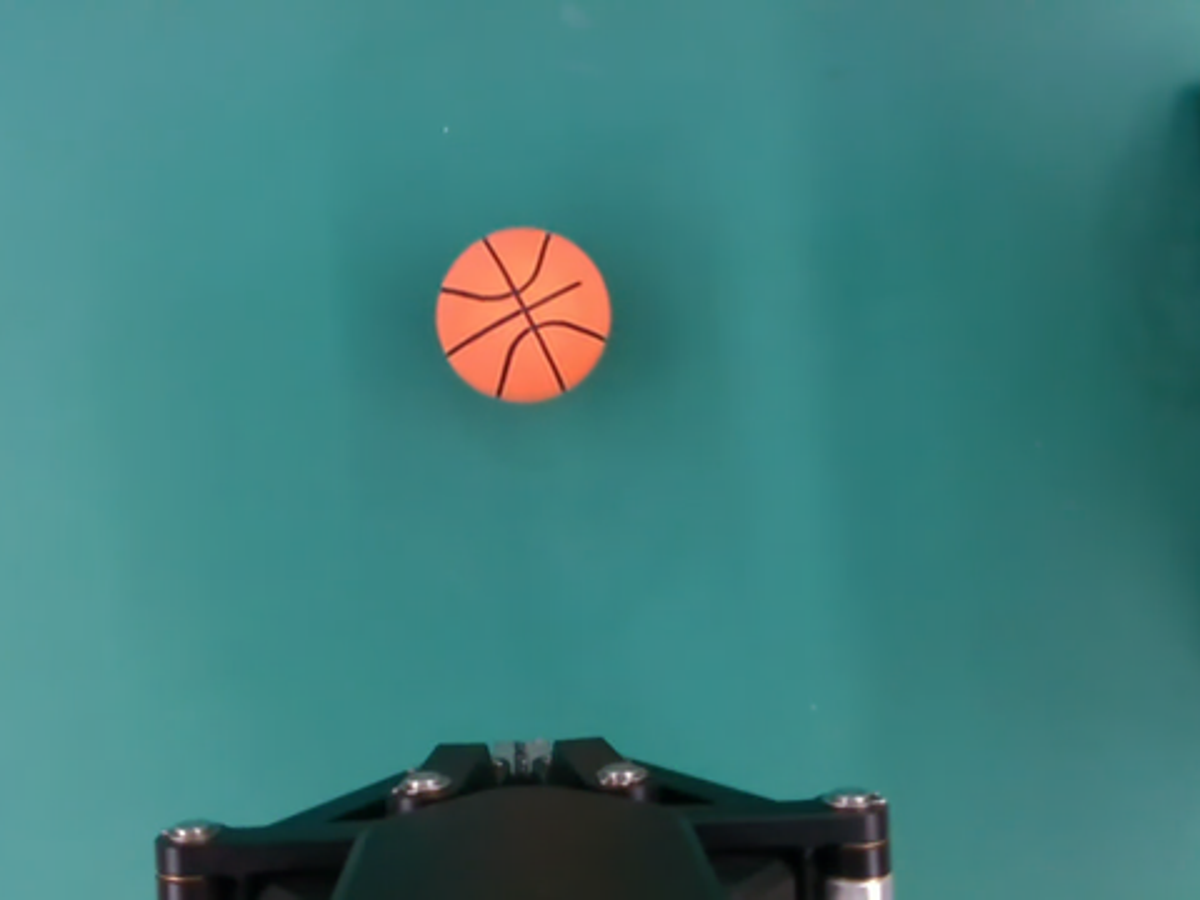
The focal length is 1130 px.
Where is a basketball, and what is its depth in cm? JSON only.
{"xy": [523, 316], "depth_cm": 37.2}
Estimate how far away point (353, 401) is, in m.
0.428
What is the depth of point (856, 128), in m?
0.423
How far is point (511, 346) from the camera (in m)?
0.375
